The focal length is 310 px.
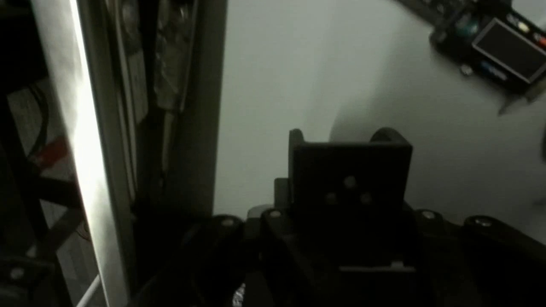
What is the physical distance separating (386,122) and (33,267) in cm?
27.8

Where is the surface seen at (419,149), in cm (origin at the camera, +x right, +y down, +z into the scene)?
(9.8, -0.4, 21.1)

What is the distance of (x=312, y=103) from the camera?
0.200m

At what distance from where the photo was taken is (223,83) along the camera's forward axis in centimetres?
19.7

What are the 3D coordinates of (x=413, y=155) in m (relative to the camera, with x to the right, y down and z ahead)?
(0.096, 0.000, 0.214)

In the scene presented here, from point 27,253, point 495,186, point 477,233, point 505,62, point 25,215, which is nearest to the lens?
point 477,233

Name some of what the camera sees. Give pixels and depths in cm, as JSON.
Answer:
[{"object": "drawer floor", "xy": [264, 85], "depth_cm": 19.6}]

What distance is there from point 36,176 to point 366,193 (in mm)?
319

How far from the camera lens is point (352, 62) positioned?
0.184 meters

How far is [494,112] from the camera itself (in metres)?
0.192

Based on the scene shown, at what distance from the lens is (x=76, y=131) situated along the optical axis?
0.144 m

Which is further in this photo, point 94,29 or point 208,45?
point 208,45

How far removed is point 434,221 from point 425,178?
4.45 inches

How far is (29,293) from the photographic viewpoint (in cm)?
22.5

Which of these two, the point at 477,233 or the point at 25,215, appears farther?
the point at 25,215

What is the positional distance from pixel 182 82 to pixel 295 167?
0.100 m

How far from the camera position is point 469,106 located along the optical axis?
0.629 ft

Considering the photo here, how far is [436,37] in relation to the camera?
0.167m
